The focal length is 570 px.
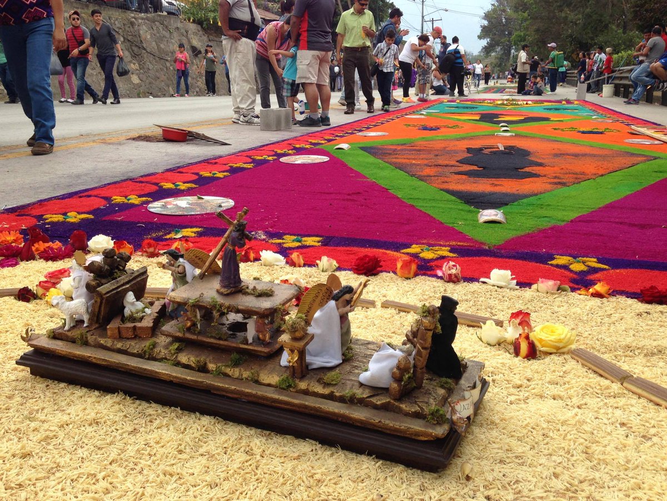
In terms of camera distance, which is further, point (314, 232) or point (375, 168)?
point (375, 168)

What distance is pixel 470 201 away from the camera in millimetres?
4203

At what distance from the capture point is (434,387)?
4.81 feet

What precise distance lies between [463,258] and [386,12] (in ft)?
127

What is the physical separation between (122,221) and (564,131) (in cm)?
696

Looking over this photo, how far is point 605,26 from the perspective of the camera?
3134cm

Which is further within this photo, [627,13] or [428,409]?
[627,13]

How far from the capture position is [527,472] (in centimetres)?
138

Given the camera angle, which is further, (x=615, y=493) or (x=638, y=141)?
(x=638, y=141)

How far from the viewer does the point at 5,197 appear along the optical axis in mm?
4012

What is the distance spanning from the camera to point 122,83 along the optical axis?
62.1 feet

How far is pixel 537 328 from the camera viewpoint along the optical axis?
6.61ft

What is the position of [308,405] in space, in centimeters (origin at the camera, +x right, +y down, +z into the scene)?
(-6, 39, 144)

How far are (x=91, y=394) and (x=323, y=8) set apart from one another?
680cm

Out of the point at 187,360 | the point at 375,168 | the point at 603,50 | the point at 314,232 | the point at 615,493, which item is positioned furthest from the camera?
the point at 603,50

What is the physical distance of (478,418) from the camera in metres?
1.59

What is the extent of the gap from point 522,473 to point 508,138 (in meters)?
6.80

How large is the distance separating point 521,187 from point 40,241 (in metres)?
3.52

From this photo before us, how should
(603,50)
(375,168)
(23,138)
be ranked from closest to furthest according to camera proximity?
(375,168)
(23,138)
(603,50)

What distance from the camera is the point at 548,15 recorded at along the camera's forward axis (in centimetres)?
3766

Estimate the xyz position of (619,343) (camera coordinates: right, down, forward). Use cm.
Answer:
(101, 33, 202)

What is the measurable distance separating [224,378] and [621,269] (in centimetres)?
208

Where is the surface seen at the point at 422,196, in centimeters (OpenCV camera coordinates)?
(67, -41, 432)
